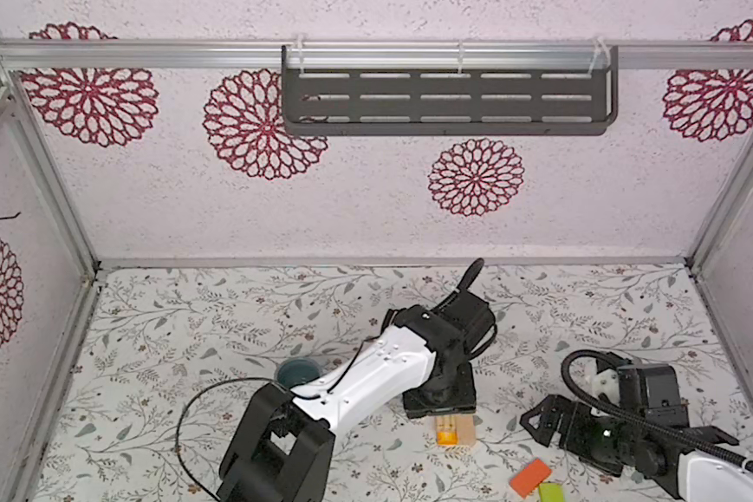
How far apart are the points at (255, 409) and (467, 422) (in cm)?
46.3
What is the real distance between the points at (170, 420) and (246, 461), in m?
0.445
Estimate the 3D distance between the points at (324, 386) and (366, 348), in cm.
8.2
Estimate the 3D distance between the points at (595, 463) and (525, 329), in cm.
36.4
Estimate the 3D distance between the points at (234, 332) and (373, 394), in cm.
53.9
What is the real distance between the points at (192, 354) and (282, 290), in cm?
20.5
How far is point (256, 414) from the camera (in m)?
0.622
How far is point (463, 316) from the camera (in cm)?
81.1
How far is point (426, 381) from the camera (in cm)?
72.9
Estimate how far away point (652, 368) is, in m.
0.715
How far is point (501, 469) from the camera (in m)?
0.968
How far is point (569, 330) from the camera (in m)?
1.140
